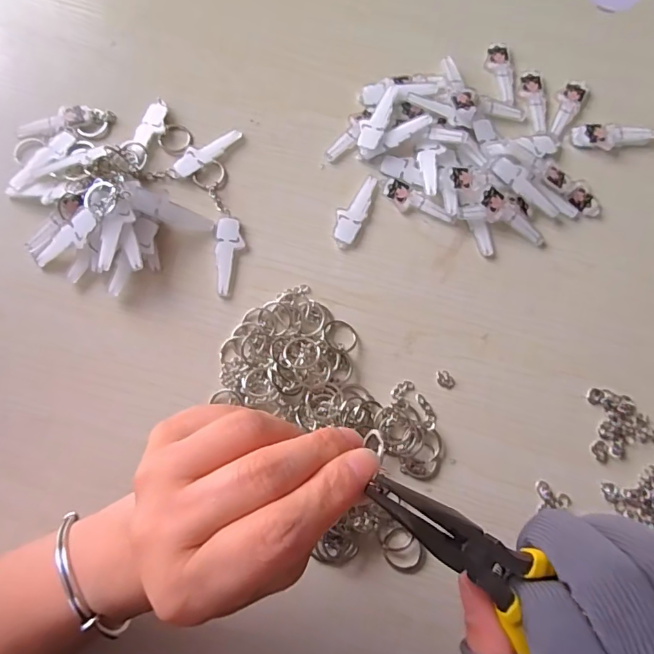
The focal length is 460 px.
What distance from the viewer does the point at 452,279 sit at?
13.43 inches

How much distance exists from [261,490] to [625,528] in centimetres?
12.6

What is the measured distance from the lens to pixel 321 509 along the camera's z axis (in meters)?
0.143

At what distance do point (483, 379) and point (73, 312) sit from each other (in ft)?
0.949

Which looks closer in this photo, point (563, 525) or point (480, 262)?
point (563, 525)

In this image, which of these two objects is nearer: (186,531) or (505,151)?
(186,531)

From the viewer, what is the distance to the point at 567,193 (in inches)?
14.20

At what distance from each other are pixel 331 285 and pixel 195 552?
22.0 centimetres

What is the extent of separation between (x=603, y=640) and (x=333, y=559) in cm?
17.0

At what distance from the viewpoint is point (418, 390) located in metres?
0.320

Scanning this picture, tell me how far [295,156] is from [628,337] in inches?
10.76

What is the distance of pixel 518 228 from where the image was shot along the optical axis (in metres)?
0.350

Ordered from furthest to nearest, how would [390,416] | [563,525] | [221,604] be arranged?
1. [390,416]
2. [563,525]
3. [221,604]

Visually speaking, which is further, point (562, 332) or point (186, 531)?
point (562, 332)

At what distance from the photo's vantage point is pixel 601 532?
0.169 m

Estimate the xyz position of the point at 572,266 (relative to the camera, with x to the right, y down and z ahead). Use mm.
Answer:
(177, -45, 351)

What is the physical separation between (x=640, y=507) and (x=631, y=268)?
165 mm

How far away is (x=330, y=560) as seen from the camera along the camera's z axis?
0.957 feet

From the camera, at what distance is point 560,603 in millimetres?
161

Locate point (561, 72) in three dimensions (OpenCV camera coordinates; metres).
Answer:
(0.190, -0.210, 0.391)

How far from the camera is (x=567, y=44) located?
403 mm

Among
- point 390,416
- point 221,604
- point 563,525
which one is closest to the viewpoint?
point 221,604

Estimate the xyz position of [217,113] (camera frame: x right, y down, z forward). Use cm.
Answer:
(-8.9, -17.1, 35.3)
